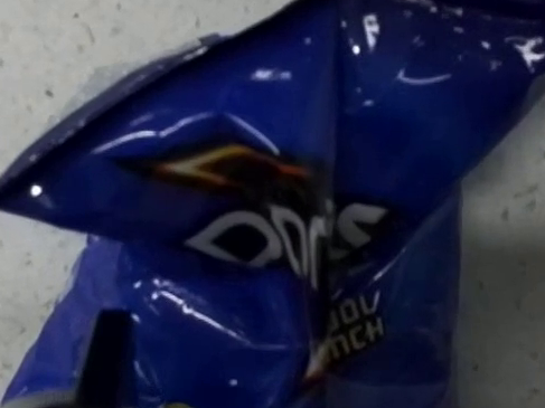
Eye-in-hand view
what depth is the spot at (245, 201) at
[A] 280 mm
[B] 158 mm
B
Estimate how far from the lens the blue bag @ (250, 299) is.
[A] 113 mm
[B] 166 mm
B
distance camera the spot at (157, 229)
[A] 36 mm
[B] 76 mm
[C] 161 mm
C
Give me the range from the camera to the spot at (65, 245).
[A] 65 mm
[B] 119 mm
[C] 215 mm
C
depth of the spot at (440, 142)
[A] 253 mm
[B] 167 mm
B
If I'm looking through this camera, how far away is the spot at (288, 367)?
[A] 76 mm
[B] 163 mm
B
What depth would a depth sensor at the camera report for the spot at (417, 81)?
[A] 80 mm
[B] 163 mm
B
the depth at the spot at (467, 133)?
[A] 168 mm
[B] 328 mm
A
